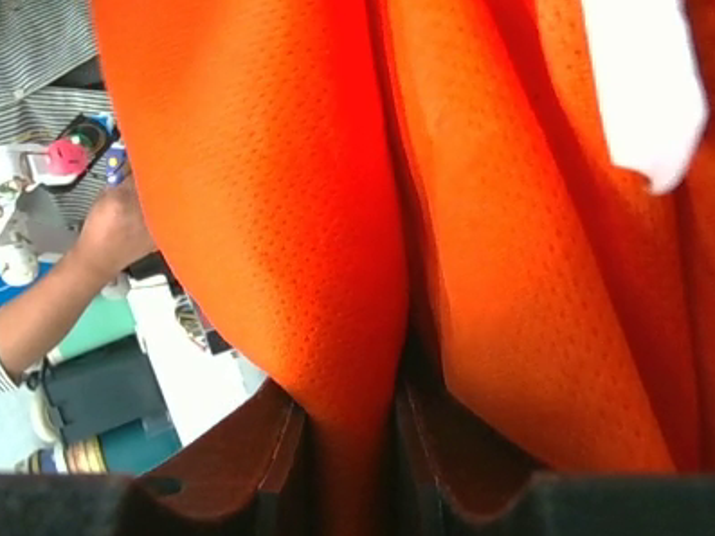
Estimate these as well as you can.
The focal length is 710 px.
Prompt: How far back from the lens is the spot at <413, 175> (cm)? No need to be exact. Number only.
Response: 10

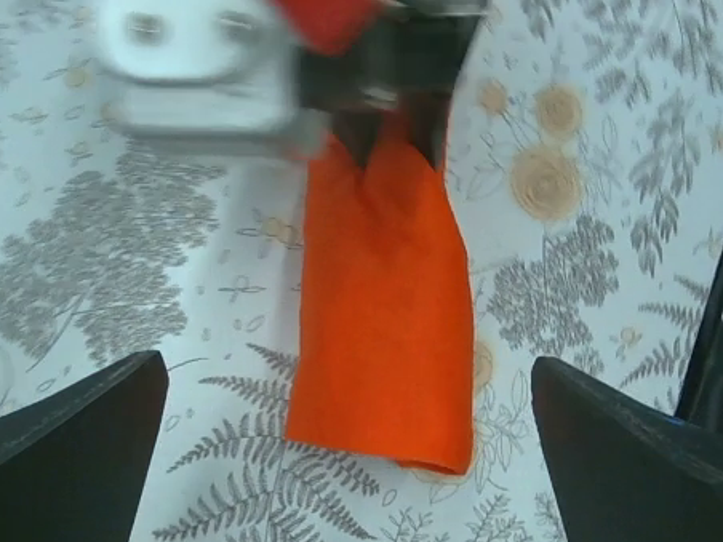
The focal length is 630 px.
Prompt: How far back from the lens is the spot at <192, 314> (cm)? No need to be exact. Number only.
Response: 30

